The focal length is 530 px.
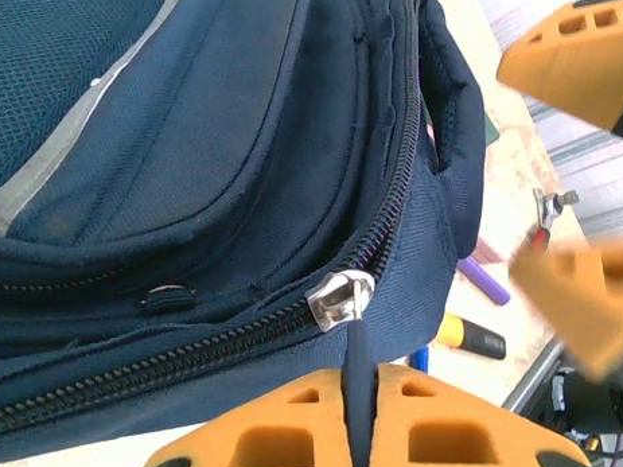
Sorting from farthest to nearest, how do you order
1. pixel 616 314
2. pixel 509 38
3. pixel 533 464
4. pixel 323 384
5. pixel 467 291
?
pixel 509 38 > pixel 467 291 > pixel 616 314 > pixel 323 384 > pixel 533 464

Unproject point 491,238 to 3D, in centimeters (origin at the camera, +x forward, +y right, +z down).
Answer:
(55.2, 19.4, 0.6)

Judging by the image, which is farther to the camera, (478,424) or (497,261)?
(497,261)

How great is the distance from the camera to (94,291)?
0.167 meters

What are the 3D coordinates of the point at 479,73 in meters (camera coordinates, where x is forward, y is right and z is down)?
(0.639, 0.213, -0.203)

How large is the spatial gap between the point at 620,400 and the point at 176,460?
1.717 ft

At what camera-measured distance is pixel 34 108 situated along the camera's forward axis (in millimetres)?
172

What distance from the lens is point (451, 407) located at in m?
0.075

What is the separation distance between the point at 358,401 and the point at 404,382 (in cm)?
1.0

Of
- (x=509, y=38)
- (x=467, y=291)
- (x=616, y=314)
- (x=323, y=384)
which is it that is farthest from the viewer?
(x=509, y=38)

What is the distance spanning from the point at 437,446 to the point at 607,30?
17.5 centimetres

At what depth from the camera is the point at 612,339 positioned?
13.2 centimetres

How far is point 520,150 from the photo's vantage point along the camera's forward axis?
65.1 centimetres

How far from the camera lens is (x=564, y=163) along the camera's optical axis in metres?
0.753

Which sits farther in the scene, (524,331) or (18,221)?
(524,331)

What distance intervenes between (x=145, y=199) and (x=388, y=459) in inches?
5.20

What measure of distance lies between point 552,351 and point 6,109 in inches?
21.73

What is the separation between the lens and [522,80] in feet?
0.659

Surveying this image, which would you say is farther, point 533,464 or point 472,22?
point 472,22

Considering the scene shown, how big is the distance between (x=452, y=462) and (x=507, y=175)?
23.30 inches

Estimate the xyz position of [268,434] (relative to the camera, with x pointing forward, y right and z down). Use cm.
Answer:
(7.4, -0.6, 2.7)

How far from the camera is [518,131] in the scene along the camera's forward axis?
2.174ft

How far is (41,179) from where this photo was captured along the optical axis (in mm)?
160
